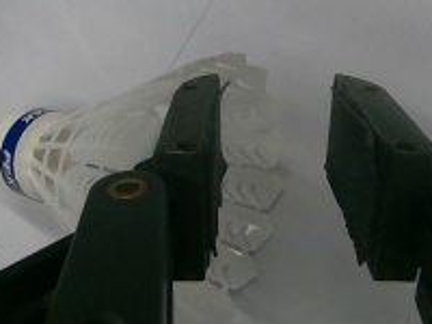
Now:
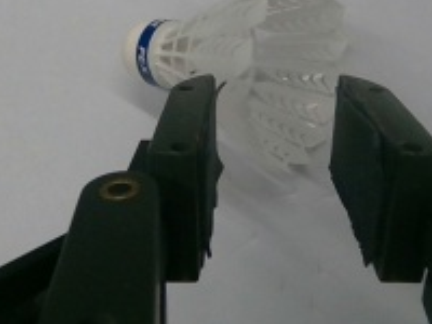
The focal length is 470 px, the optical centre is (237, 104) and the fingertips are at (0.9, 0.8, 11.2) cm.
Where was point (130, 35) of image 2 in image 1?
out of view
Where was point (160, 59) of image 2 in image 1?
[31, 168]
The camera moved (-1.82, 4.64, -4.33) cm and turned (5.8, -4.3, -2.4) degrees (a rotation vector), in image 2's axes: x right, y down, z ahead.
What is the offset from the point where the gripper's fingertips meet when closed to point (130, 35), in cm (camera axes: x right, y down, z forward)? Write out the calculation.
Same point in image 1: out of view, so can't triangulate
Depth by eye ~ 17.3 cm
Right of the camera = (x - centre x) * depth / focal length = (130 - 237) * 17.3 / 470 = -3.9 cm
Down from the camera = (y - centre y) * depth / focal length = (35 - 104) * 17.3 / 470 = -2.5 cm
Offset = (right, down, depth) - fingertips = (-3.9, -2.5, 17.3) - (0.9, 0.8, 11.2) = (-4.8, -3.3, 6.1) cm
Would the fingertips close on that exact spot? no
